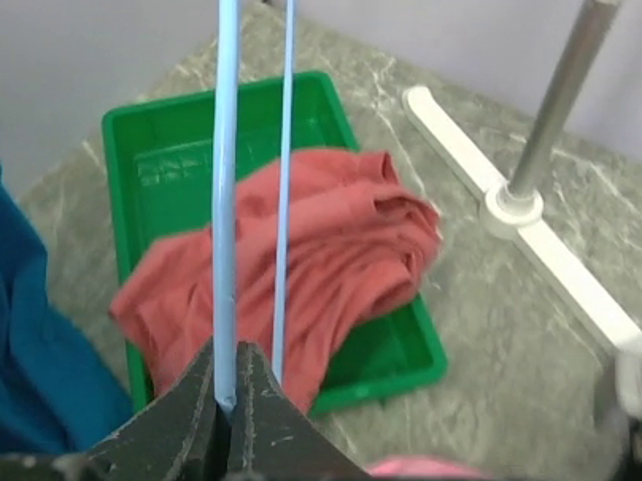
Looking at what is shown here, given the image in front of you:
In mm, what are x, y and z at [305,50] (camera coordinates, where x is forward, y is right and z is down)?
(804, -21, -240)

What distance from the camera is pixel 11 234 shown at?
20.12 inches

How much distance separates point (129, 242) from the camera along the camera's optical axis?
56.0 centimetres

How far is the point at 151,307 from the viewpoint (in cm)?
49.1

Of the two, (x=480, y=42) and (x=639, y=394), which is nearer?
(x=639, y=394)

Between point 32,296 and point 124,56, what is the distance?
1.044 feet

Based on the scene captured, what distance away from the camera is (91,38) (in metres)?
0.66

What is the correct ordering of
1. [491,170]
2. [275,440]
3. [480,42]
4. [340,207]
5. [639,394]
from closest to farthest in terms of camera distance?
1. [275,440]
2. [639,394]
3. [340,207]
4. [491,170]
5. [480,42]

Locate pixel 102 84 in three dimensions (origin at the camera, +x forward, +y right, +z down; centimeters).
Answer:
(69.7, -24.9, -17.7)

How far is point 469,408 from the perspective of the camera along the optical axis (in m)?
0.53

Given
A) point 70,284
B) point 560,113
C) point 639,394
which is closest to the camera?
point 639,394

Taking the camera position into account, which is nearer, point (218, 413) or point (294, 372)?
point (218, 413)

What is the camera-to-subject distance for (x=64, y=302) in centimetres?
58.2

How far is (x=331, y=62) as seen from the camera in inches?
31.11

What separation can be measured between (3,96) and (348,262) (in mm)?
391

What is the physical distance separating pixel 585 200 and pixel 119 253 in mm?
471

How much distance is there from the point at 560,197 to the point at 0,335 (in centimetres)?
56.0

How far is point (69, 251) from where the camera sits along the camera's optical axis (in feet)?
2.02

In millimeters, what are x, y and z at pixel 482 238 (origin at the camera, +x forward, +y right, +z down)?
(638, 159, -1)

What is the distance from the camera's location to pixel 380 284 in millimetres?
461

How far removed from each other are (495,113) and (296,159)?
28.4 centimetres

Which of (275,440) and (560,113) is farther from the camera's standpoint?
(560,113)

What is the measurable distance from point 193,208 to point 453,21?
1.227ft
